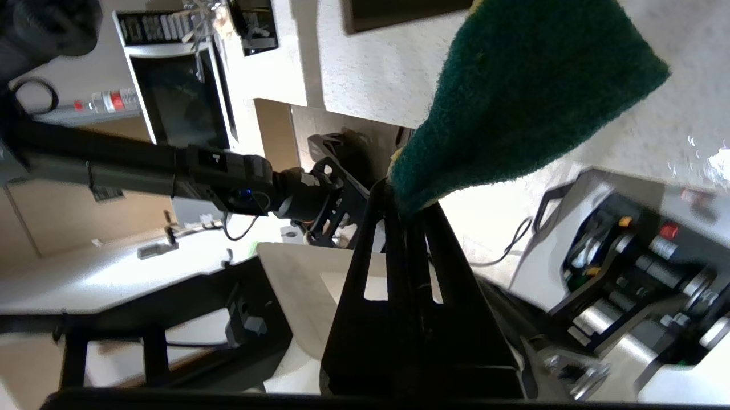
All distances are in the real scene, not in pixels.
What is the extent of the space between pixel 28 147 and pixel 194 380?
38.1 centimetres

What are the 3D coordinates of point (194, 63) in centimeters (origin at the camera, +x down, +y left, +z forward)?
(-48.9, 58.7, 126.0)

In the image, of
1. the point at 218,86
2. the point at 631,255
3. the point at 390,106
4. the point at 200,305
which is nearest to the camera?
the point at 200,305

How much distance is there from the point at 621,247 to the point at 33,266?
3.880 meters

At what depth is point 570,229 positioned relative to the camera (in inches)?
37.01

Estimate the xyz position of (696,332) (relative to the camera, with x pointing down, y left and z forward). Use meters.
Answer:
(0.280, -0.730, 0.806)

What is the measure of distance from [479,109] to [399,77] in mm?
300

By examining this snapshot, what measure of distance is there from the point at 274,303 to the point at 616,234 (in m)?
0.881

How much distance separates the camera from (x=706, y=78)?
16.5 centimetres

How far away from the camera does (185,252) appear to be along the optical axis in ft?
10.818

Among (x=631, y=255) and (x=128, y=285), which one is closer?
(x=631, y=255)

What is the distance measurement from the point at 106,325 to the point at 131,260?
340.3 cm

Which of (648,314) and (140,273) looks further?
(140,273)

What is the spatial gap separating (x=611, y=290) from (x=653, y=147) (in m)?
0.806

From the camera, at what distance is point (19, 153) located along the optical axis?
41.6 centimetres

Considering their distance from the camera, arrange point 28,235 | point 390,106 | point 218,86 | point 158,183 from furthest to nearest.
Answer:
point 28,235 > point 218,86 > point 158,183 > point 390,106

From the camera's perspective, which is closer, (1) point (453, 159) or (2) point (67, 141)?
(1) point (453, 159)

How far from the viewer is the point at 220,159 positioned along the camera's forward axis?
536mm

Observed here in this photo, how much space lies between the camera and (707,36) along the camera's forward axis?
16.2 cm

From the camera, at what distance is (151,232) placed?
3.297m

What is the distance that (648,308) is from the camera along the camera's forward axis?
0.771m

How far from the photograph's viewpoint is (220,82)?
133.6 cm

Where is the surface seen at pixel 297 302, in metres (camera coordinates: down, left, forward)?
(0.073, 0.052, 0.280)
